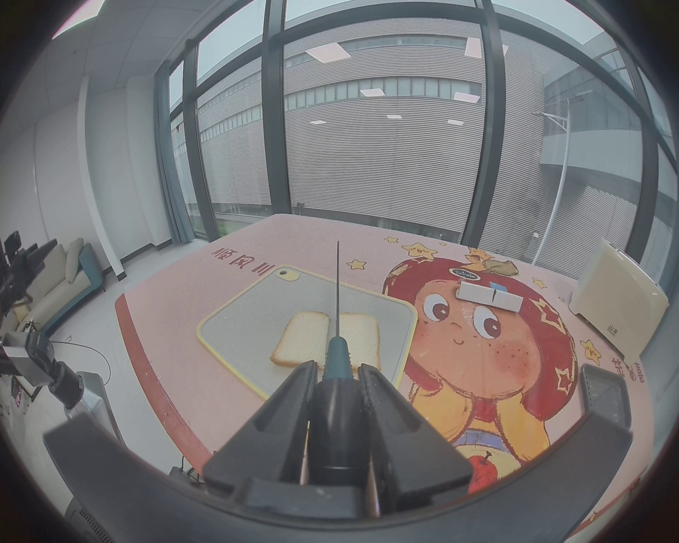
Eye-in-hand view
salmon-pink tablecloth visible ... Y
thin dark-bladed knife position in the image ... (337,350)
pixel (329,265) camera distance (millimeters) ... 349
